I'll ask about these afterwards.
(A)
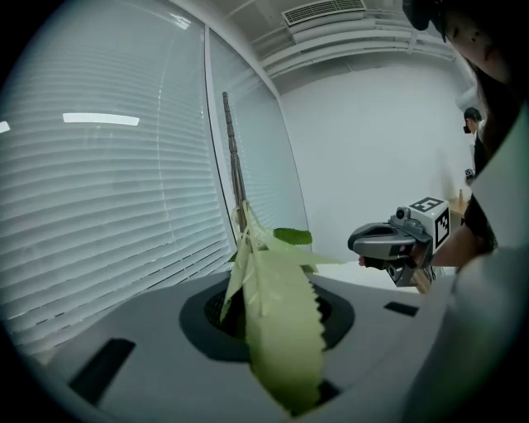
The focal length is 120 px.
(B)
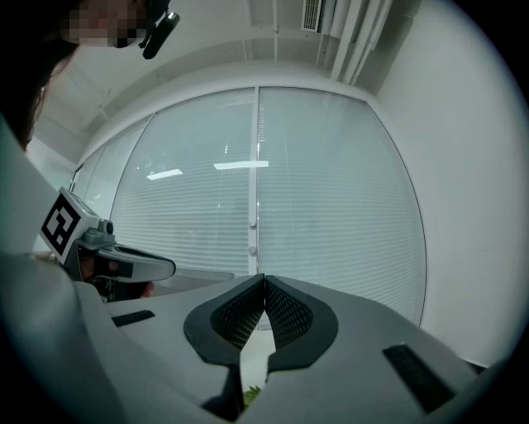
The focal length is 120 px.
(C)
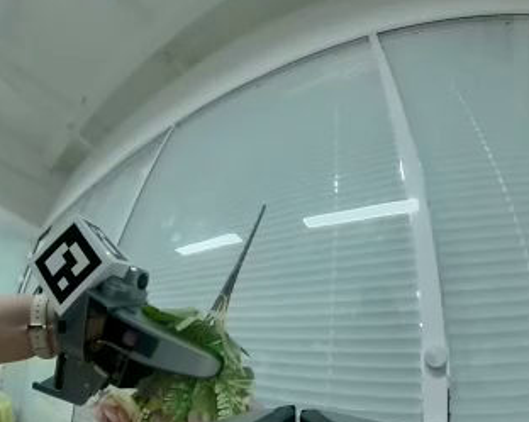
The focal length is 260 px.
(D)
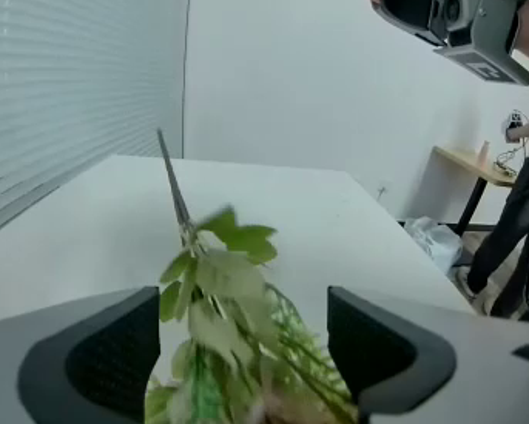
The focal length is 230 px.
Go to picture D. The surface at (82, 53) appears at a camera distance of 32.3 cm.
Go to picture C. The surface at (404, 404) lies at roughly 25.5 cm from the camera.
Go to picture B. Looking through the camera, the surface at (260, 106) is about 74.2 cm away.
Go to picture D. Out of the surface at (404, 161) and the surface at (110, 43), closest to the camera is the surface at (110, 43).
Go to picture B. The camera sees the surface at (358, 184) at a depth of 55.9 cm.
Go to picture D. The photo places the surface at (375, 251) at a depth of 30.0 cm.
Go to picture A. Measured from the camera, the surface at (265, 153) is 69.3 cm away.
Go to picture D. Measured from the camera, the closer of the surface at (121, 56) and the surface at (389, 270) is the surface at (389, 270).
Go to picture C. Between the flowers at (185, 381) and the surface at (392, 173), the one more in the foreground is the flowers at (185, 381).
